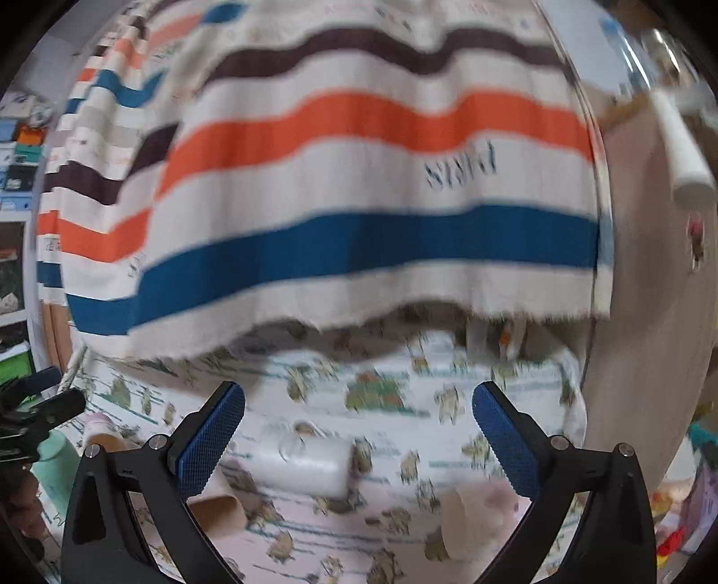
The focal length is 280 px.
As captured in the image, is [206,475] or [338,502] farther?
[338,502]

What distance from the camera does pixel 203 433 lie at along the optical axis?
7.2cm

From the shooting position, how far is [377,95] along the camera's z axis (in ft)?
0.817

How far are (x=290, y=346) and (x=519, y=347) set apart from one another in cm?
31.9

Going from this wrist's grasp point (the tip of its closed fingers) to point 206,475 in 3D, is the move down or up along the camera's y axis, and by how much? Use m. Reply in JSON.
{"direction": "down", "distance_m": 0.020}

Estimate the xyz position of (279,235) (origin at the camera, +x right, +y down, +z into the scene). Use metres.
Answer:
(-0.089, -0.076, 0.293)

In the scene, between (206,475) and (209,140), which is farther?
(209,140)

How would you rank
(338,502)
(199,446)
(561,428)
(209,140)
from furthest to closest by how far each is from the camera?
(561,428) → (338,502) → (209,140) → (199,446)

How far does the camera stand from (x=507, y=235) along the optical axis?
0.240 metres

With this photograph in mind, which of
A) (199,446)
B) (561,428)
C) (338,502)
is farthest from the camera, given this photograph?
(561,428)

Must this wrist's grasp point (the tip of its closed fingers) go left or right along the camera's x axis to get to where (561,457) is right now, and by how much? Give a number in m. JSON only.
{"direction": "right", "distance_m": 0.057}

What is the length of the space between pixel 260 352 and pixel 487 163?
36.5cm

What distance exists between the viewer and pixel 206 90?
0.771ft

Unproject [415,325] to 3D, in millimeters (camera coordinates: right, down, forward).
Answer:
(92, 35, 447)

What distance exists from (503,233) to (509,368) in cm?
17.5

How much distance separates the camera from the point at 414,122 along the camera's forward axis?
29.0cm

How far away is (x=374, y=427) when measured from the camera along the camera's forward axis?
0.336 meters

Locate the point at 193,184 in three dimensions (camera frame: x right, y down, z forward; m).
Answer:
(-0.176, -0.126, 0.235)

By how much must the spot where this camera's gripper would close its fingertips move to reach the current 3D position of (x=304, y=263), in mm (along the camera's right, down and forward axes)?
(-57, -77, 145)

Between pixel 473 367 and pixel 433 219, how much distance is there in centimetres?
19.3

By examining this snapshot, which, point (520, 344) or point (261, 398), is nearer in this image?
point (520, 344)

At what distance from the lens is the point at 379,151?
0.260 metres

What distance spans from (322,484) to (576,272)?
36.6cm

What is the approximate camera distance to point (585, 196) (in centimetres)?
21.8

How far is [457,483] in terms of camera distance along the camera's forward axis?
0.949ft

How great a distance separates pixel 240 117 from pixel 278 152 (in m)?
0.069

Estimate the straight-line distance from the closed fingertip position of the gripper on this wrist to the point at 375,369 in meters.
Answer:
0.209
